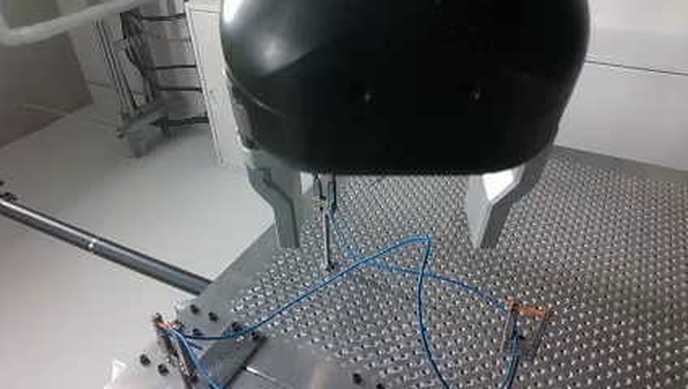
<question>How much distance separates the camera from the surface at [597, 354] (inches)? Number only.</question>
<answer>23.6</answer>
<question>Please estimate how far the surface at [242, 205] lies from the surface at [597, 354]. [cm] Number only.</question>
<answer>166.4</answer>
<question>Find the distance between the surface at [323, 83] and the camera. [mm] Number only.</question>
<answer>80</answer>
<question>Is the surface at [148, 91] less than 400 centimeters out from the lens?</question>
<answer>Yep</answer>
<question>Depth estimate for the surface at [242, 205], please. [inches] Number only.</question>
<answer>81.7</answer>
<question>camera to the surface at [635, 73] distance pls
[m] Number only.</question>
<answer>1.262</answer>
